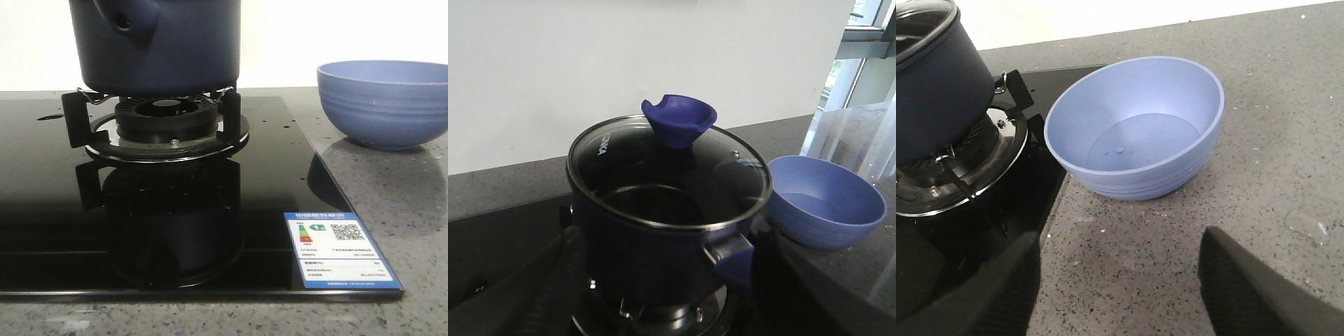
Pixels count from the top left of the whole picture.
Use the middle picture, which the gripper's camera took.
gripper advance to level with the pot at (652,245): 10 cm
